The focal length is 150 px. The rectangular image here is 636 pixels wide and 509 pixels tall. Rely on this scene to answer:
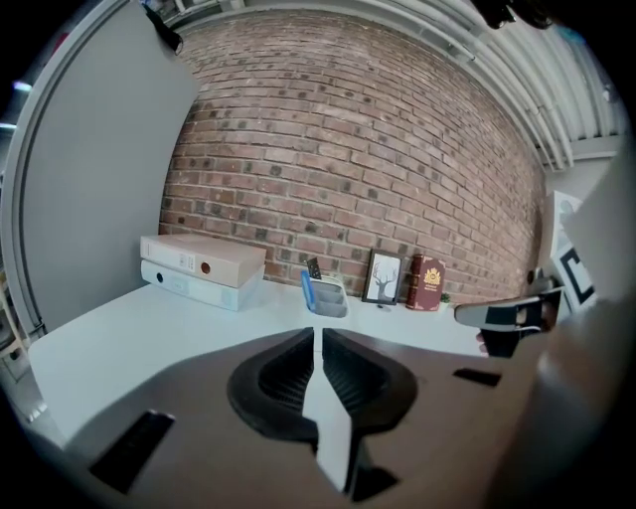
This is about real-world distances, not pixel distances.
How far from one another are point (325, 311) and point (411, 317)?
0.39m

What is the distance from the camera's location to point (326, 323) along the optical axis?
257 millimetres

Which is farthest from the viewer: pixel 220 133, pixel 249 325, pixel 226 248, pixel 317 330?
pixel 220 133

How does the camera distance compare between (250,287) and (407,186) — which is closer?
(250,287)

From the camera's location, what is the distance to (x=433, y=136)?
0.49m

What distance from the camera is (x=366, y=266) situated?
1.880ft

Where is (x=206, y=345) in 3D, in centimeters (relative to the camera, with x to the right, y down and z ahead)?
(-19.4, 16.0, 20.3)

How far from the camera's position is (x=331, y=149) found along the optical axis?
1.598 feet

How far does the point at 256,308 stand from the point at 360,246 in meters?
0.41

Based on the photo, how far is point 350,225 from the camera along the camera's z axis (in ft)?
1.77

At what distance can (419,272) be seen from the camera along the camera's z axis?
1.727ft

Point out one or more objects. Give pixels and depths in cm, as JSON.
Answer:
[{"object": "container", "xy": [327, 297], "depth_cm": 34.3}]

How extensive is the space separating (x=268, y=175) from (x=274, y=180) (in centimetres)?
3.0

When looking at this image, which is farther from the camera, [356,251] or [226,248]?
[356,251]

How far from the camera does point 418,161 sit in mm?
508

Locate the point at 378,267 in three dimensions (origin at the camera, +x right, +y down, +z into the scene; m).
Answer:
(0.233, 0.052, 0.551)

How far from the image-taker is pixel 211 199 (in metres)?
0.49

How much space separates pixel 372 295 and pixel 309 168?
0.53 meters
